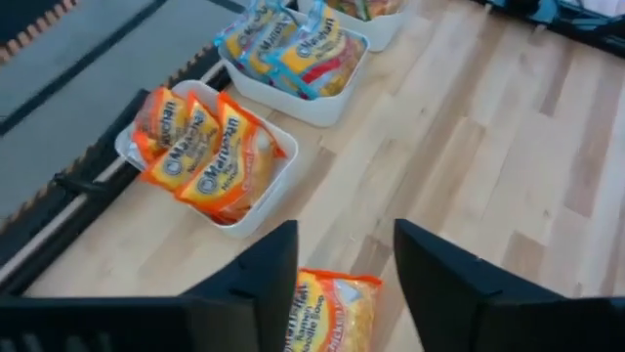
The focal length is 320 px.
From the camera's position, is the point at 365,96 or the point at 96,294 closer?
the point at 96,294

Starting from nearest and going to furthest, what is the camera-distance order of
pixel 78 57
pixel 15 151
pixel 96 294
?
1. pixel 96 294
2. pixel 15 151
3. pixel 78 57

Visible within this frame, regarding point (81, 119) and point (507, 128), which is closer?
point (507, 128)

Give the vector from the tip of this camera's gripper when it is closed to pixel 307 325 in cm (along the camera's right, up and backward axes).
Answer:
(-1.9, -13.7, -22.7)

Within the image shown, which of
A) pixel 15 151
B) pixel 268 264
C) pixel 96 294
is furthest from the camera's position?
pixel 15 151

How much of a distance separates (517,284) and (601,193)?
0.555 m

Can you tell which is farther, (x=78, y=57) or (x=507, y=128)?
(x=78, y=57)

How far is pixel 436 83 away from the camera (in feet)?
1.812

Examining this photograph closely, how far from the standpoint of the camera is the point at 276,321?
77 mm

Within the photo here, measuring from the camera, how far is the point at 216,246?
1.353ft

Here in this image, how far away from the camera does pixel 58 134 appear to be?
4.753 ft

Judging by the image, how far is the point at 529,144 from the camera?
500 millimetres

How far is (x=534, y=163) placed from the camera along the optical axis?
1.590ft

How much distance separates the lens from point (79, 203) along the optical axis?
16.29 inches

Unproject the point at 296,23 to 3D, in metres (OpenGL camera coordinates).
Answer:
(-0.030, 0.242, -0.494)

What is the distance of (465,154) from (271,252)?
48.0 centimetres

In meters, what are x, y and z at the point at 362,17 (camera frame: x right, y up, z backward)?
(0.080, 0.271, -0.528)

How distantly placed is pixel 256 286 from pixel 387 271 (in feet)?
1.220

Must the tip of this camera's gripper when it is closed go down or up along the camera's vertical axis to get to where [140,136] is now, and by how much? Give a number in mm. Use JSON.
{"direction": "up", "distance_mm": 70}

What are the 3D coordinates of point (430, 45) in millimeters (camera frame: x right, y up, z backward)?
(217, 252, -596)

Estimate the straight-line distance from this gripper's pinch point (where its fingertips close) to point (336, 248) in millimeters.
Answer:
316

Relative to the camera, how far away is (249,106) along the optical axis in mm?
517

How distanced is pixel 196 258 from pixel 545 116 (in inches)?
23.21

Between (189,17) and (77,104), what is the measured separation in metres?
0.763

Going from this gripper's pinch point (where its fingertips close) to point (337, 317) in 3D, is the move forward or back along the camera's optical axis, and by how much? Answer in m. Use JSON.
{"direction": "forward", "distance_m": 0.232}

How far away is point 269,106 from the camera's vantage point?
0.509 m

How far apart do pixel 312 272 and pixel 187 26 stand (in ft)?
6.018
